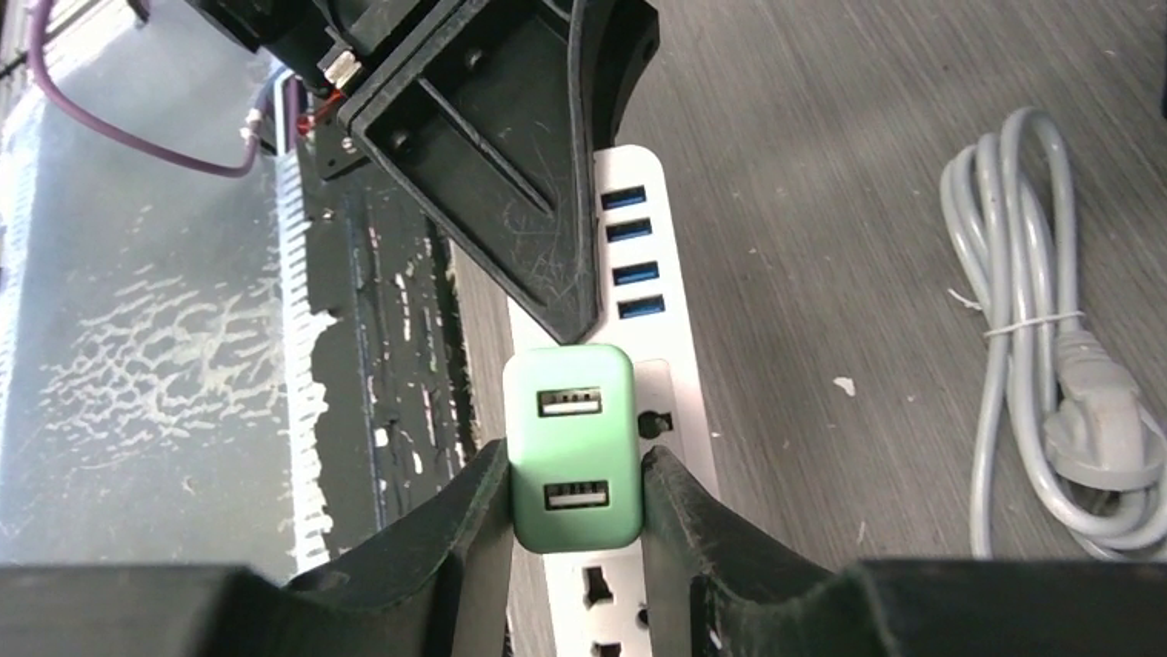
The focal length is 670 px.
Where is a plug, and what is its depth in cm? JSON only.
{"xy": [1107, 453], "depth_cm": 21.3}
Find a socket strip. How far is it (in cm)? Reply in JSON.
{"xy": [595, 577], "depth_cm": 17.3}
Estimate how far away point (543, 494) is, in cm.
12.6
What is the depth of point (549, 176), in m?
0.18
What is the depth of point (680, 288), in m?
0.18
